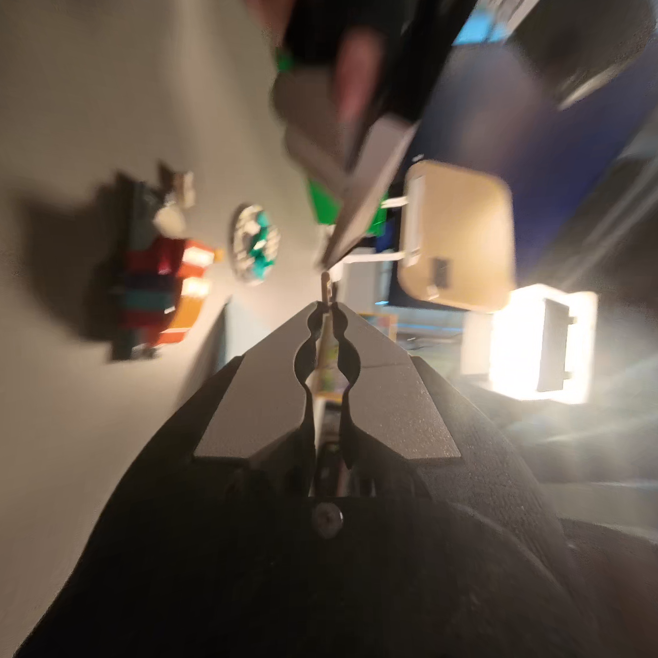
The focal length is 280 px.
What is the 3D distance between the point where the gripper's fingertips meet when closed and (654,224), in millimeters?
3390

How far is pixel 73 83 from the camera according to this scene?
0.097 meters

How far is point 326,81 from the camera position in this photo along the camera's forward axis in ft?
0.371

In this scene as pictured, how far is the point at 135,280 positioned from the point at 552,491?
407.9 cm

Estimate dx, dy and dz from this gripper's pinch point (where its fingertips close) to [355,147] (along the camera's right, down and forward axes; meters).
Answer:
(0.012, -0.064, -0.036)

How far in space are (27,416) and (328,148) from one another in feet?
0.486

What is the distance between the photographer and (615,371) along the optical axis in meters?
2.289

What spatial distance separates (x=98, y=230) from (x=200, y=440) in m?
0.099

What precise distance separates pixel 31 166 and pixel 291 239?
0.260m

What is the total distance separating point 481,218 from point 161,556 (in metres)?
0.733

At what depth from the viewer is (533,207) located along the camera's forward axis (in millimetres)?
1522

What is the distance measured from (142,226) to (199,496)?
11.6cm

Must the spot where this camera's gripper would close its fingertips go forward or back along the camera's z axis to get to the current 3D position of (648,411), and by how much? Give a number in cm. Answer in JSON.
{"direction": "forward", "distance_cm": 175.2}

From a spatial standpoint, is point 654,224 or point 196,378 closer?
point 196,378

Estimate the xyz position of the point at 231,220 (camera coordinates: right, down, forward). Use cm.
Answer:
(-7.2, -8.0, 20.4)

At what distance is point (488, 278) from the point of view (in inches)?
22.38

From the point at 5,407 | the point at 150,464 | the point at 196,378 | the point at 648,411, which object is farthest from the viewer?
the point at 648,411

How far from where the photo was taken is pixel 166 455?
6.5cm

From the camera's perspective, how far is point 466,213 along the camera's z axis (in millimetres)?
610

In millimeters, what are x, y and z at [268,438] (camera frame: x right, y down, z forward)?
(-15, 27, 69)

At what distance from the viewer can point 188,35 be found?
147 mm

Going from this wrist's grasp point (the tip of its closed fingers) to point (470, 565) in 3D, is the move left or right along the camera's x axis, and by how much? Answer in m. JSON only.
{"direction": "right", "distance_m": 0.023}

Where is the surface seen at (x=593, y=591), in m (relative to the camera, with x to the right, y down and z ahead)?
(2.646, 2.628, 2.766)

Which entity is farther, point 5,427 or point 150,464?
point 5,427

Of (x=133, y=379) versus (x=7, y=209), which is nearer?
(x=7, y=209)

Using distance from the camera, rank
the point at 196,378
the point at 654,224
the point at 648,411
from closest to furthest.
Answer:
1. the point at 196,378
2. the point at 648,411
3. the point at 654,224

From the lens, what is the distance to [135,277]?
4.48 inches
